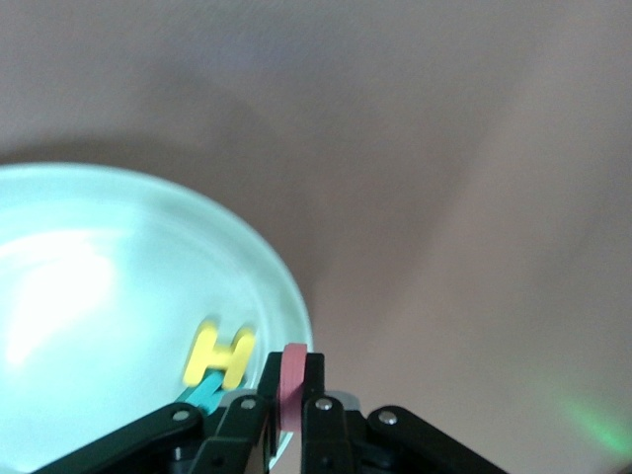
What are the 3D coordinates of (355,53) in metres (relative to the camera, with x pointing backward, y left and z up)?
(-0.186, -0.018, 0.092)

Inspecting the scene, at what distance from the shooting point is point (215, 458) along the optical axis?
0.282 ft

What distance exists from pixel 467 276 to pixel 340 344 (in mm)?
97

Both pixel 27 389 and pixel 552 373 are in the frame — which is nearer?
pixel 27 389

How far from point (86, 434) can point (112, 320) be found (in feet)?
0.203

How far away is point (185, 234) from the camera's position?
6.93 inches

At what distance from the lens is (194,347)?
0.189 m

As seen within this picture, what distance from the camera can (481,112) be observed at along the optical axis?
22.2 cm

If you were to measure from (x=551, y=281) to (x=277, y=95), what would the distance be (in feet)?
0.801

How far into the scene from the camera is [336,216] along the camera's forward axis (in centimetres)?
20.6

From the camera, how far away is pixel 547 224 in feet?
0.880

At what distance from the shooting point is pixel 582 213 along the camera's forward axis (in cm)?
27.8

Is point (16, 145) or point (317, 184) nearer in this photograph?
point (16, 145)

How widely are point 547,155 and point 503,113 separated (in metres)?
0.050

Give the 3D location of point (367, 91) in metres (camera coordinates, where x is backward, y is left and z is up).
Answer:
(-0.193, -0.025, 0.076)

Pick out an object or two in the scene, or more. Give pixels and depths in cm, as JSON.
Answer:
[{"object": "small flat red toy letter", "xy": [292, 387], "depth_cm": 12.8}, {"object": "teal letter", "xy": [205, 395], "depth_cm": 19.3}]

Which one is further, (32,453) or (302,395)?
(32,453)

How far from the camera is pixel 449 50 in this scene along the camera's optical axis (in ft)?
0.668
